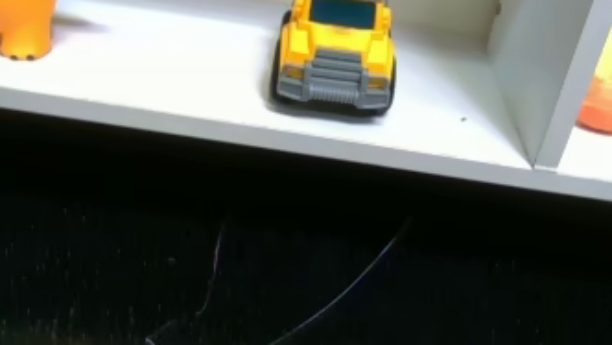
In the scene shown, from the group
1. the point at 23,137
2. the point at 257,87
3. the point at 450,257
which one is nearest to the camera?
the point at 257,87

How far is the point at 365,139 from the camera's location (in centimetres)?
30.7

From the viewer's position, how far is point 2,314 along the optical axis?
298 mm

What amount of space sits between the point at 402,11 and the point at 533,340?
0.274m

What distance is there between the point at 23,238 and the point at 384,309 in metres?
0.206

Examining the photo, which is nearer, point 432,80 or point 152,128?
point 152,128

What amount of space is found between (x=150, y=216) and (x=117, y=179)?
0.046 metres

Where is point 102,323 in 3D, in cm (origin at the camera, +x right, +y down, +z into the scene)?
(-9.9, 7.5, 29.9)

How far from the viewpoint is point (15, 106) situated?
30.8cm

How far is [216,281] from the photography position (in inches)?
13.08

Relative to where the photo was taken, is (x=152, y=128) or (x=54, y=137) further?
(x=54, y=137)

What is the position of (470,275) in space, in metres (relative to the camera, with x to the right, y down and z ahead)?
(0.102, 0.064, 0.358)

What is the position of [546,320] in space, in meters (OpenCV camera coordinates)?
(0.140, 0.085, 0.330)

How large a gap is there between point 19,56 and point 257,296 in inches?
7.00

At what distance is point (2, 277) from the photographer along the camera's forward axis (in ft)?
1.051

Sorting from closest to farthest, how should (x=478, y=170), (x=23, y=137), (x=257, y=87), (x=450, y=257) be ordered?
1. (x=478, y=170)
2. (x=257, y=87)
3. (x=450, y=257)
4. (x=23, y=137)

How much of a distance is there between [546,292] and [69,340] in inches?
10.52

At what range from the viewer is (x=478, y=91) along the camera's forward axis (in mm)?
378

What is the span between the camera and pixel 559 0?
0.304 meters

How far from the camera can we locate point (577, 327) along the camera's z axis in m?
0.328

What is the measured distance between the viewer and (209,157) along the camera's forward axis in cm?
43.2

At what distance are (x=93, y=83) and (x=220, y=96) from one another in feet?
0.211
